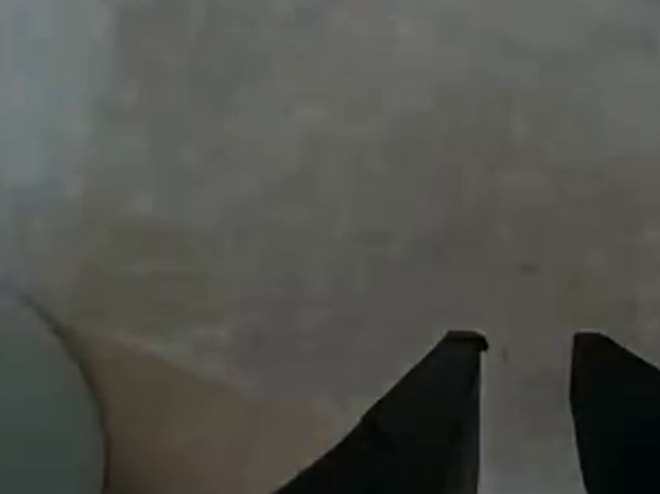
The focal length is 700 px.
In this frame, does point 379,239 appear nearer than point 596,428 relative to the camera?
No

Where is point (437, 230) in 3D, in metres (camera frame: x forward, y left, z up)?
(0.120, -0.019, 0.003)

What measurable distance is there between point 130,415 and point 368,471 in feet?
0.275

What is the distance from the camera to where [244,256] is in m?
0.128

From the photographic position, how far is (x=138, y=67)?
13.0 cm

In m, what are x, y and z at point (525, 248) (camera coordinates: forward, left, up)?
(0.117, -0.034, 0.000)

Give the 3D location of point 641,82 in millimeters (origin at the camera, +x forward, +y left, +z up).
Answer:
(110, -52, 28)

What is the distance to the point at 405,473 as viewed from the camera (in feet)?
0.204

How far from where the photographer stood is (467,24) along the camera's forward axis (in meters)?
0.116

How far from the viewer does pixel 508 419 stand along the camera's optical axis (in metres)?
0.120

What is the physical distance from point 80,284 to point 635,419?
10.1 centimetres

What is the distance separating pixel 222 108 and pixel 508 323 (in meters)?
0.063

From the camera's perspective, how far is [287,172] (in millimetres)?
125

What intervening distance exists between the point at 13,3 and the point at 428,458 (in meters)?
0.114

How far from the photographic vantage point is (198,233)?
13.0 cm

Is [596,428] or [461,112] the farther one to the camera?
[461,112]

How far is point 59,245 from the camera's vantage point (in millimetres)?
136

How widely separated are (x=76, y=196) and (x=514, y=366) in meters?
0.084

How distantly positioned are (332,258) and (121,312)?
0.040m

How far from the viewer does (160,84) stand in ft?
0.424
